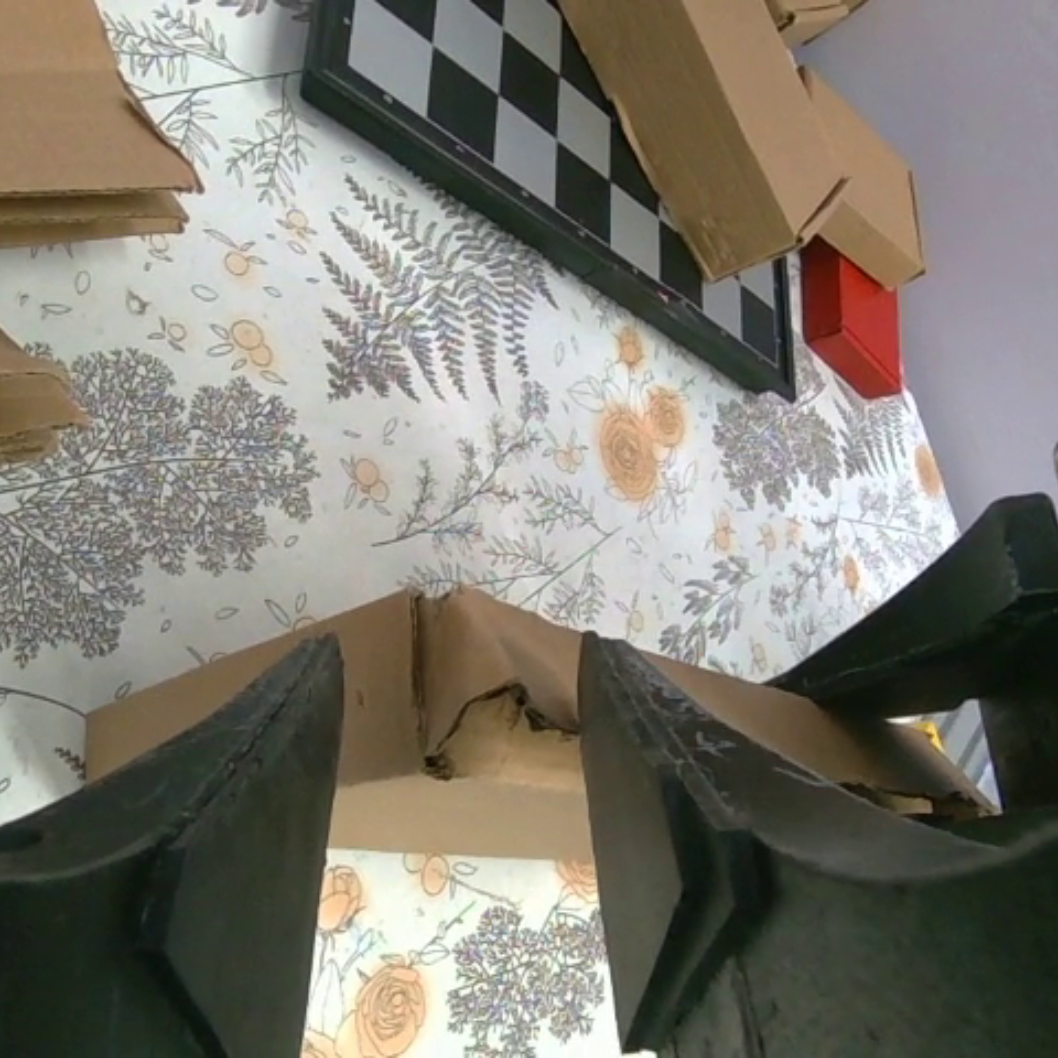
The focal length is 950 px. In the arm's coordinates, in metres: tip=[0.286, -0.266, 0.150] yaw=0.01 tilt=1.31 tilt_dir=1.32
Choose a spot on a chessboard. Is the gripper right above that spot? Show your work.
Chessboard: at (457, 78)
Spot straight below the gripper: (461, 659)
Offset right in the picture ≈ 0.094 m
Offset up in the picture ≈ 0.259 m
Picture right, in the arm's axes = (cos(yaw), sin(yaw)) = (cos(0.01), sin(0.01)) = (1.000, 0.010)
Picture up, in the arm's axes = (-sin(yaw), cos(yaw)) = (-0.010, 1.000)
Move = offset right × picture right + offset up × picture up = 0.094 × (1.000, 0.010) + 0.259 × (-0.010, 1.000) = (0.091, 0.260) m
Target = tip + move = (0.286, -0.266) + (0.091, 0.260) = (0.377, -0.006) m
Distance to move = √(0.091² + 0.260²) = 0.275 m
Lined up (within 0.02 m)? 0.275 ≥ 0.02, so no
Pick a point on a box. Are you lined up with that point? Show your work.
Box: at (691, 60)
Spot straight below the gripper: (461, 659)
Offset right in the picture ≈ 0.190 m
Offset up in the picture ≈ 0.302 m
Picture right, in the arm's axes = (cos(yaw), sin(yaw)) = (cos(0.01), sin(0.01)) = (1.000, 0.010)
Picture up, in the arm's axes = (-sin(yaw), cos(yaw)) = (-0.010, 1.000)
Move = offset right × picture right + offset up × picture up = 0.190 × (1.000, 0.010) + 0.302 × (-0.010, 1.000) = (0.187, 0.304) m
Target = tip + move = (0.286, -0.266) + (0.187, 0.304) = (0.473, 0.038) m
Distance to move = √(0.187² + 0.304²) = 0.357 m
Lined up (within 0.02 m)? 0.357 ≥ 0.02, so no
